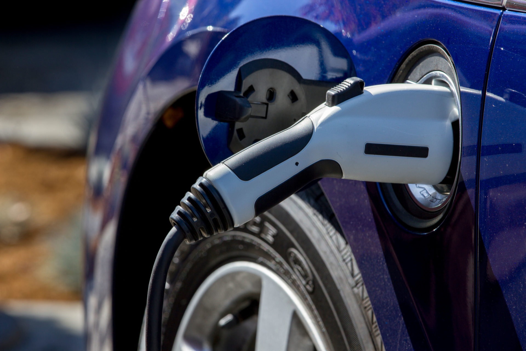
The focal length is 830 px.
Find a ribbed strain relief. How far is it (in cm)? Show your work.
Pixel: (202, 212)
Edges: (190, 242), (212, 185)
Size in the image = √((212 - 190)² + (242 - 185)²) = 61 px
Physical size ≈ 4.6 cm
Depth = focal length × physical size / size in the image = 830 × 4.6 / 61 = 62.6 cm
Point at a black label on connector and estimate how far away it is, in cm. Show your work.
Pixel: (396, 150)
Edges: (365, 148), (428, 152)
Size in the image = √((428 - 365)² + (152 - 148)²) = 63 px
Physical size ≈ 4.6 cm
Depth = focal length × physical size / size in the image = 830 × 4.6 / 63 = 60.6 cm
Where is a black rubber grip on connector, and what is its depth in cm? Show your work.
Pixel: (271, 150)
Edges: (233, 171), (313, 127)
Size in the image = √((313 - 233)² + (171 - 127)²) = 91 px
Physical size ≈ 6.7 cm
Depth = focal length × physical size / size in the image = 830 × 6.7 / 91 = 61.1 cm
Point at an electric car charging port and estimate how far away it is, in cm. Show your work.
Pixel: (440, 195)
Edges: (420, 231), (433, 44)
Size in the image = √((433 - 420)² + (231 - 44)²) = 187 px
Physical size ≈ 14.1 cm
Depth = focal length × physical size / size in the image = 830 × 14.1 / 187 = 62.6 cm
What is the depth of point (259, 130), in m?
0.691
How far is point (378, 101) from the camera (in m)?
0.601
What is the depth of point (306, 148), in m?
0.609
